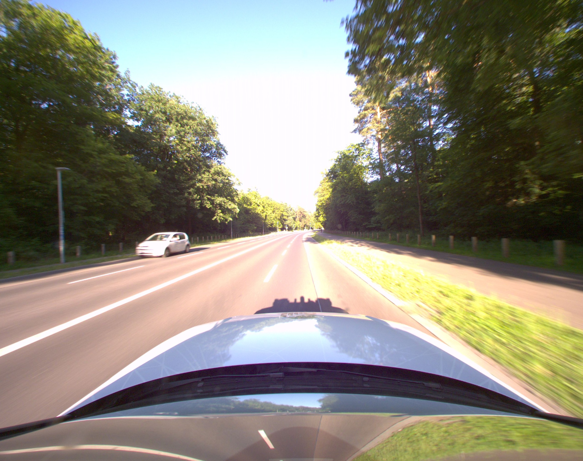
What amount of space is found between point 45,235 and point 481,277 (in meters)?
24.3

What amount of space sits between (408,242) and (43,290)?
60.8 feet

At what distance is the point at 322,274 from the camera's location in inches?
287

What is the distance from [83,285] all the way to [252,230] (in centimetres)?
6380

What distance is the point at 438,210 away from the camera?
14.2 metres

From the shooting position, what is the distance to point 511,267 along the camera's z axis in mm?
7070

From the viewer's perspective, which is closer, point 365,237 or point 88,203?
point 88,203

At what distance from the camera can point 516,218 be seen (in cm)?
1134

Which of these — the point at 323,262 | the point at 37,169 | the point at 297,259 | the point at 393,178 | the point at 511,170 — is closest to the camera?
the point at 323,262

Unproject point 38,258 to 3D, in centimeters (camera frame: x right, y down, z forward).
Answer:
(-1479, 166, 1255)

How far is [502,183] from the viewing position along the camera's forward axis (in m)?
13.7

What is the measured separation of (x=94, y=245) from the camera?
53.3ft

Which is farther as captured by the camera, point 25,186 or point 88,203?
point 88,203

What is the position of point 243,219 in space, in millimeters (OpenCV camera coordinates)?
(-14125, -2640, 58693)

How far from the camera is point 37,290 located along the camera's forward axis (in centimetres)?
583

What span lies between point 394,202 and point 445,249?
9.76m

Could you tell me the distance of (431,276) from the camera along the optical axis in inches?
250

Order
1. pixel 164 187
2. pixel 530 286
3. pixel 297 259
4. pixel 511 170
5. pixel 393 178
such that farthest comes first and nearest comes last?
pixel 164 187 → pixel 393 178 → pixel 511 170 → pixel 297 259 → pixel 530 286

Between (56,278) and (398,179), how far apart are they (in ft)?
77.2

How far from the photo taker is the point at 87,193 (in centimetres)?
1516

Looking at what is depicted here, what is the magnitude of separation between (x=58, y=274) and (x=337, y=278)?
10.0m

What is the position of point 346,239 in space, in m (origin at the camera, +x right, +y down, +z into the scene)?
(6.09, 1.25, 26.11)

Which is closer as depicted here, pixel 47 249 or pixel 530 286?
pixel 530 286
